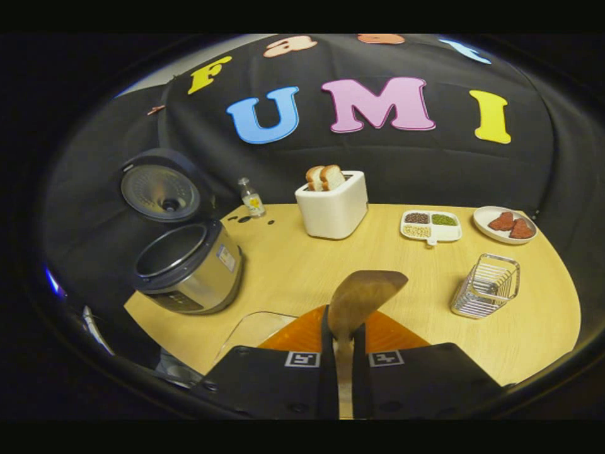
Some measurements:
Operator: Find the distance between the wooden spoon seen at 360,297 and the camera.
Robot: That's 3.7 in.
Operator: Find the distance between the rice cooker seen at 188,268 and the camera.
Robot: That's 10.2 in.
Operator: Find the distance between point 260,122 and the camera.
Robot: That's 24.6 in.
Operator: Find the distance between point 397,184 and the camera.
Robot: That's 23.3 in.
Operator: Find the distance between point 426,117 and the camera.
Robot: That's 15.1 in.
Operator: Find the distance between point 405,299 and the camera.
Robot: That's 10.1 in.
